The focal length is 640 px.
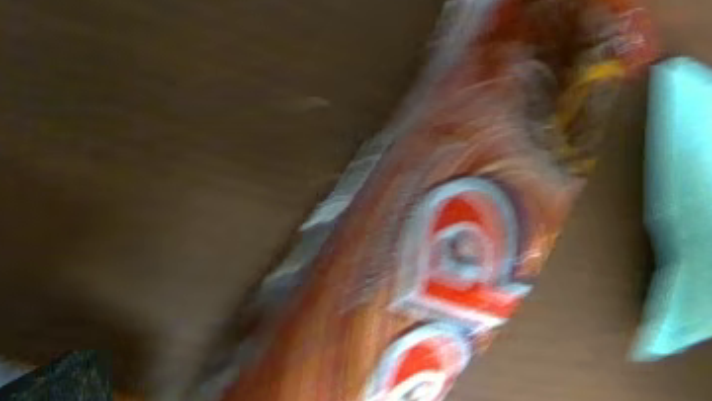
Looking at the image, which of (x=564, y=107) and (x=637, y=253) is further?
(x=637, y=253)

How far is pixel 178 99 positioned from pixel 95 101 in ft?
0.051

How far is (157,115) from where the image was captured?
0.442 ft

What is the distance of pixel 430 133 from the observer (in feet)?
0.471

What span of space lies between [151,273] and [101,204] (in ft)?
0.056

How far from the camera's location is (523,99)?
144 mm

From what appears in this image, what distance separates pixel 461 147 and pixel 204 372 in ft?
0.240

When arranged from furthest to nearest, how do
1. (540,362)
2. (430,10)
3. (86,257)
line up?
(540,362) > (430,10) > (86,257)

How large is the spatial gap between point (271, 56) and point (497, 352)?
0.317ft

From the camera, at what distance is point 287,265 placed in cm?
14.5

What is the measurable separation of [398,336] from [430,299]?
1.0 cm

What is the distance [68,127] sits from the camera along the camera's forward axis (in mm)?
129

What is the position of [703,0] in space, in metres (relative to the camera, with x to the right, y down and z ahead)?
(0.114, -0.066, 0.197)

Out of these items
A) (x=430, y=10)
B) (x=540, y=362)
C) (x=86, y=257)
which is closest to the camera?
(x=86, y=257)

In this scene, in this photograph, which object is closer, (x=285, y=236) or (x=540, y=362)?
(x=285, y=236)

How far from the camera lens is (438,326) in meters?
0.135

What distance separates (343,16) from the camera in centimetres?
14.9

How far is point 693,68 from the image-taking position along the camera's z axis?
190 millimetres

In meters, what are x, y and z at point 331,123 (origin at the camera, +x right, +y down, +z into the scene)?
(-0.005, -0.018, 0.150)

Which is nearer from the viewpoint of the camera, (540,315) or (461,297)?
(461,297)

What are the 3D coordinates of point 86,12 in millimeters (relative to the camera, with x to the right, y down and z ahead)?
(-52, -37, 129)

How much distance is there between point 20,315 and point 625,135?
16.1 cm

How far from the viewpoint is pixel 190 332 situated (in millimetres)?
141
